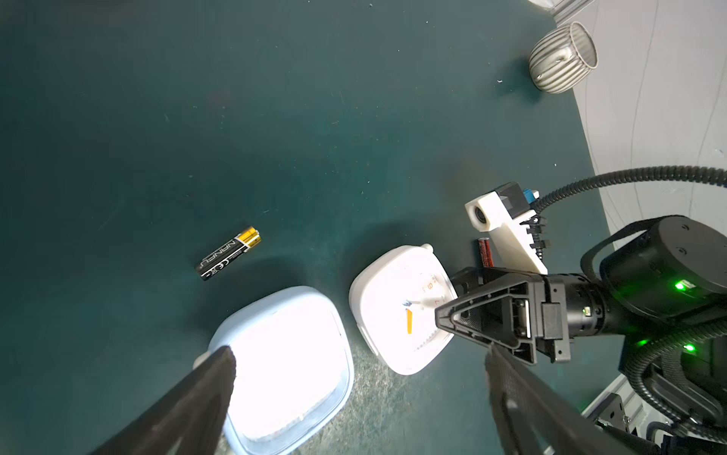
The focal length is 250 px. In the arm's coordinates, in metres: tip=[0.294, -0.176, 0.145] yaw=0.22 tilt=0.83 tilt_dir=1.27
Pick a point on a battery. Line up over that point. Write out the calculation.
Battery: at (228, 254)
Going straight down, the gripper lands at: (296, 327)
Offset right in the image ~ -0.046 m
Offset up in the image ~ 0.047 m
Image right, in the arm's axes = (cos(yaw), sin(yaw)) = (cos(0.22), sin(0.22)) = (0.976, 0.218)
Image up, in the arm's axes = (-sin(yaw), cos(yaw)) = (-0.218, 0.976)
Move = offset right * image right + offset up * image up = -0.046 * (0.976, 0.218) + 0.047 * (-0.218, 0.976) = (-0.055, 0.036) m
Target = tip + move = (0.294, -0.176) + (-0.055, 0.036) = (0.239, -0.140) m
Length of the move = sqrt((-0.055)**2 + 0.036**2) = 0.066 m
Lined up before the move (within 0.02 m)? 0.066 >= 0.02, so no
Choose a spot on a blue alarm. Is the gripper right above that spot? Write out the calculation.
Blue alarm: at (283, 366)
Going straight down, the gripper lands at: (296, 327)
Offset right in the image ~ -0.008 m
Offset up in the image ~ -0.022 m
Image right, in the arm's axes = (cos(yaw), sin(yaw)) = (cos(0.22), sin(0.22)) = (0.976, 0.218)
Image up, in the arm's axes = (-sin(yaw), cos(yaw)) = (-0.218, 0.976)
Move = offset right * image right + offset up * image up = -0.008 * (0.976, 0.218) + (-0.022) * (-0.218, 0.976) = (-0.003, -0.023) m
Target = tip + move = (0.294, -0.176) + (-0.003, -0.023) = (0.291, -0.199) m
Length of the move = sqrt((-0.003)**2 + (-0.023)**2) = 0.023 m
Lined up (within 0.02 m)? 0.023 >= 0.02, so no
